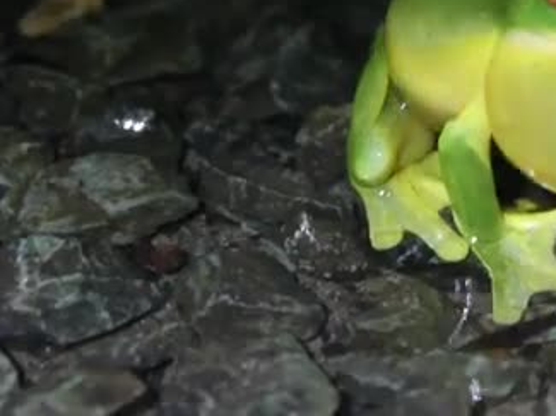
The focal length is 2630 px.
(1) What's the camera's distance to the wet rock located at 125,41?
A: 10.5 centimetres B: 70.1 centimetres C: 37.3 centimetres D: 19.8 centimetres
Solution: C
